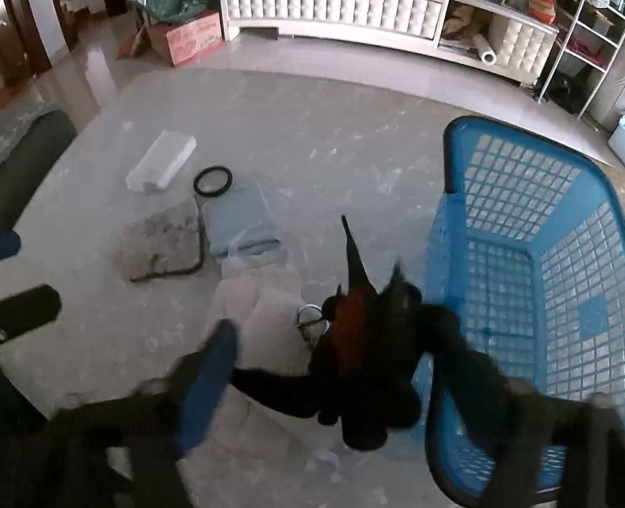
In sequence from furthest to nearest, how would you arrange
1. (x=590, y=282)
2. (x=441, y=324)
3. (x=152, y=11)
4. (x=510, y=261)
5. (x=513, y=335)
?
(x=152, y=11) > (x=510, y=261) > (x=513, y=335) > (x=590, y=282) > (x=441, y=324)

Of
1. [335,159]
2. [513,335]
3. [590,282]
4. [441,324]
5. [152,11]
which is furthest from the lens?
[152,11]

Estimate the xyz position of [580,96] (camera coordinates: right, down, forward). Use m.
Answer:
(1.391, -0.811, 1.054)

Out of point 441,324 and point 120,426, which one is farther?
point 441,324

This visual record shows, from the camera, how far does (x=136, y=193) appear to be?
1.109ft

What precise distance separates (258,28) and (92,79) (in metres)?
1.058

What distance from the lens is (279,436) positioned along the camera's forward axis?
21.9 cm

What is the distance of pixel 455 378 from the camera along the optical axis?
0.087 metres

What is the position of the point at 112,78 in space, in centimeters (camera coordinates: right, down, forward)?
(-113.8, -94.6, 130.7)

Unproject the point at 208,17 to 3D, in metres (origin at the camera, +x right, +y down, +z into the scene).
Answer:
(-0.538, -1.138, 1.173)

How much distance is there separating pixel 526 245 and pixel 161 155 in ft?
1.416

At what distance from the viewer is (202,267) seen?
29.1 centimetres

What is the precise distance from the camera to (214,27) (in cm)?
124.1

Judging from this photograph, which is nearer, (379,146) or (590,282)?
(590,282)

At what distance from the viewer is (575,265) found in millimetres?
217

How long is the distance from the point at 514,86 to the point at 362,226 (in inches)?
61.30

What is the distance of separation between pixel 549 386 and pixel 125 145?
58.5 centimetres

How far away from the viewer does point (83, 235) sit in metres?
0.311

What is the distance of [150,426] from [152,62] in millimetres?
1850

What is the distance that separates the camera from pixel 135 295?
10.86 inches

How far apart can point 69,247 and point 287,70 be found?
119.8 cm

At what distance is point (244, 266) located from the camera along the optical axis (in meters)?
0.289

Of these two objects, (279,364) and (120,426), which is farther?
(279,364)
